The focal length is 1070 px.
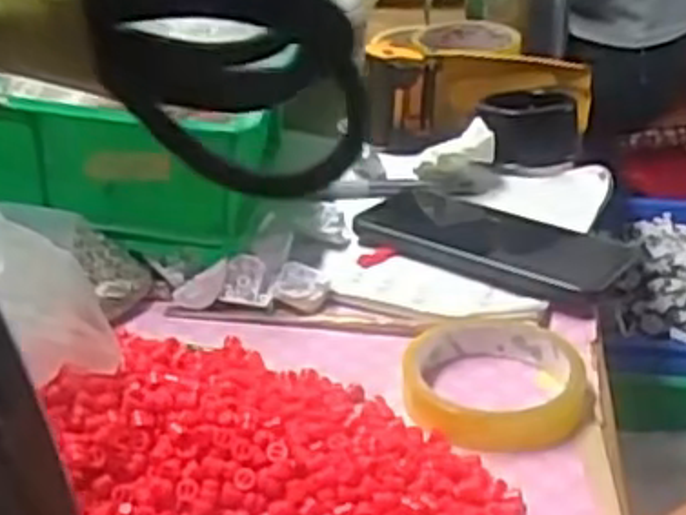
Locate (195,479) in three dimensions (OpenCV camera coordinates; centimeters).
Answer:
(-6.5, 9.7, 46.7)

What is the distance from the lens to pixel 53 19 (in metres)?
0.116

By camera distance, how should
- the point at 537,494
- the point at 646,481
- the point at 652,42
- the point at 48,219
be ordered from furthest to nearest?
the point at 652,42, the point at 646,481, the point at 48,219, the point at 537,494

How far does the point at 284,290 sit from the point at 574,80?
32.8 cm

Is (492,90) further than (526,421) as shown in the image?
Yes

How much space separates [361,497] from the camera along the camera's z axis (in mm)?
453

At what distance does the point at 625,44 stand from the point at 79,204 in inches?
43.81

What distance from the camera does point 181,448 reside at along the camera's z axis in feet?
1.560

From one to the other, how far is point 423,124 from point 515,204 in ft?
0.381

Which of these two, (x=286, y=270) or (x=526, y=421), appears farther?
(x=286, y=270)

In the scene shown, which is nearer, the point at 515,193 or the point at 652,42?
the point at 515,193

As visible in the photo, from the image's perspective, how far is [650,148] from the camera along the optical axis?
1655 millimetres

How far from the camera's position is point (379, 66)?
0.812 metres

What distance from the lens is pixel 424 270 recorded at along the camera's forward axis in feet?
2.150

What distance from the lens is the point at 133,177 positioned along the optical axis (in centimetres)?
64.9

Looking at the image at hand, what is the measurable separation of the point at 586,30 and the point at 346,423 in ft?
3.914

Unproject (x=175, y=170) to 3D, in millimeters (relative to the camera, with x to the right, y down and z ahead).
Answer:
(-99, -51, 635)

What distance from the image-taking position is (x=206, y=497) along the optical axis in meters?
0.462

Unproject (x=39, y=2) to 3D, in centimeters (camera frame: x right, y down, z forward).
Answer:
(-3.2, -2.7, 11.6)

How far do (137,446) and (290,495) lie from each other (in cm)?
7.3

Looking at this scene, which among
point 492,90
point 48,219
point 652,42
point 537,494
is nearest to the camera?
point 537,494

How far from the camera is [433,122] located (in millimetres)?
850

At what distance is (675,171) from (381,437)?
1676mm
